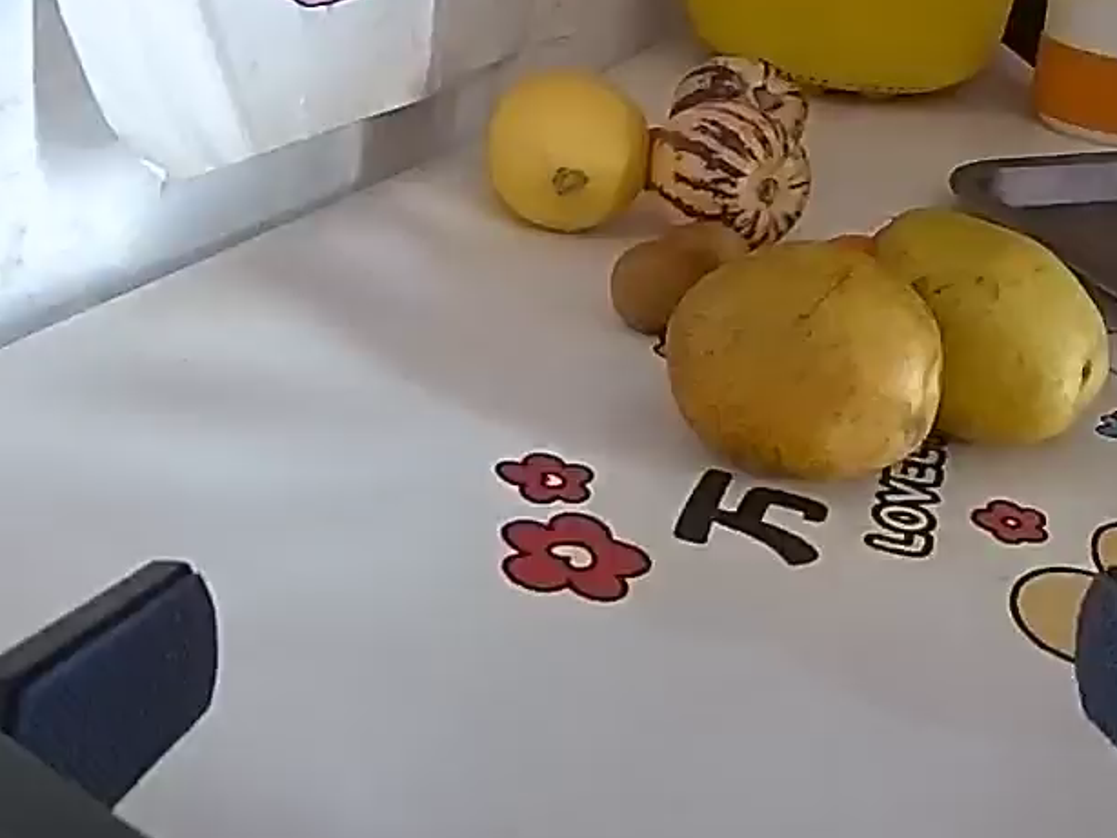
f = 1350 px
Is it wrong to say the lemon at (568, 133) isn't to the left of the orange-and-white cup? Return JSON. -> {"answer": "yes"}
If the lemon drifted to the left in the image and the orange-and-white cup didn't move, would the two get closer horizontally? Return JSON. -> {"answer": "no"}
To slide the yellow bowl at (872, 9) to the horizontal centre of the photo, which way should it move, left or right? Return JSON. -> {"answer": "left"}
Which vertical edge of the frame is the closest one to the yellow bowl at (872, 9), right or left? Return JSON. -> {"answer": "right"}
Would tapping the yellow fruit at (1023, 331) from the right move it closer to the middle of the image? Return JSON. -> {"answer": "yes"}
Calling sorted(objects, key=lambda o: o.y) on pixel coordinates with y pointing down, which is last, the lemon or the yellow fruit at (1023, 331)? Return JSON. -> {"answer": "the yellow fruit"}
